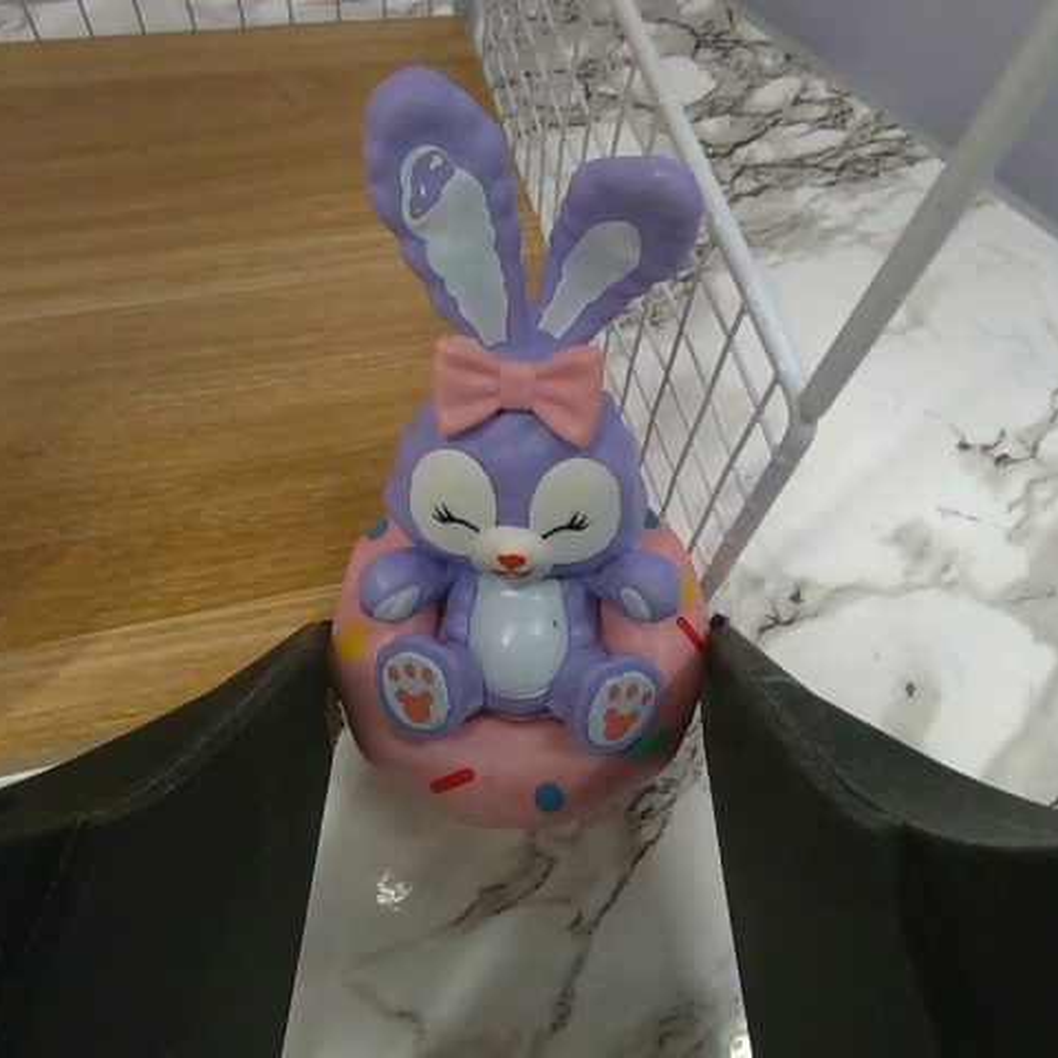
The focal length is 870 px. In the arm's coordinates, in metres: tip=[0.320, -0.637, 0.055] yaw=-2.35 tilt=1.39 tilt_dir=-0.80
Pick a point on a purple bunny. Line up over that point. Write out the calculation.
Purple bunny: at (516, 490)
Going straight down, the gripper lands at: (522, 648)
Gap right in the picture ≈ -0.005 m
Gap up in the picture ≈ 0.006 m
Picture right, in the arm's axes = (cos(yaw), sin(yaw)) = (cos(-2.35), sin(-2.35)) = (-0.703, -0.711)
Picture up, in the arm's axes = (-sin(yaw), cos(yaw)) = (0.711, -0.703)
Move = gap right · picture right + gap up · picture up = -0.005 · (-0.703, -0.711) + 0.006 · (0.711, -0.703) = (0.008, -0.001) m
Target = tip + move = (0.320, -0.637) + (0.008, -0.001) = (0.328, -0.638) m
Distance to move = √(0.008² + (-0.001)²) = 0.008 m
Lined up already (within 0.02 m)? 0.008 < 0.02, so yes
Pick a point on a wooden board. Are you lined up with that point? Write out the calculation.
Wooden board: at (144, 329)
Going straight down, the gripper lands at: (522, 648)
Gap right in the picture ≈ -0.082 m
Gap up in the picture ≈ 0.075 m
Picture right, in the arm's axes = (cos(yaw), sin(yaw)) = (cos(-2.35), sin(-2.35)) = (-0.703, -0.711)
Picture up, in the arm's axes = (-sin(yaw), cos(yaw)) = (0.711, -0.703)
Move = gap right · picture right + gap up · picture up = -0.082 · (-0.703, -0.711) + 0.075 · (0.711, -0.703) = (0.111, 0.006) m
Target = tip + move = (0.320, -0.637) + (0.111, 0.006) = (0.431, -0.631) m
Distance to move = √(0.111² + 0.006²) = 0.111 m
Lined up (within 0.02 m)? 0.111 ≥ 0.02, so no
